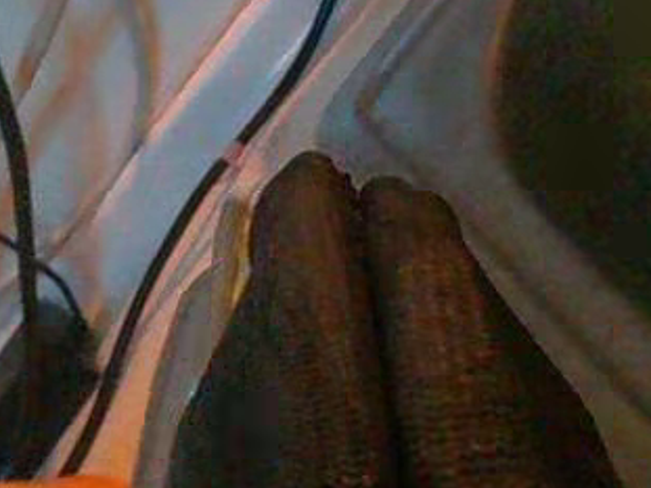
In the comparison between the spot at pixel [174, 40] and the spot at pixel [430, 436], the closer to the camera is the spot at pixel [430, 436].
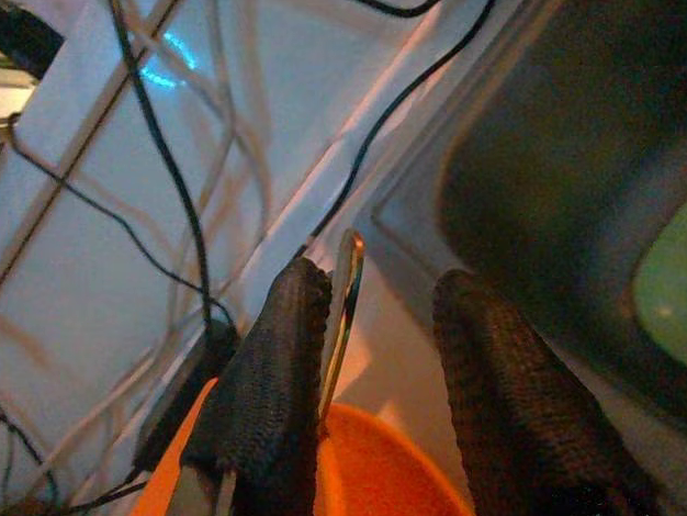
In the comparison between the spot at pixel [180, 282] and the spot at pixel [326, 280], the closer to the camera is the spot at pixel [326, 280].
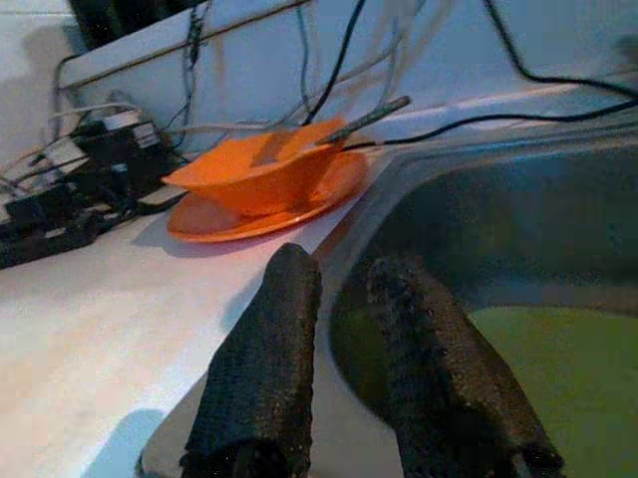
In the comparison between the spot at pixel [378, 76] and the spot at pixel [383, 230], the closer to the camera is the spot at pixel [383, 230].
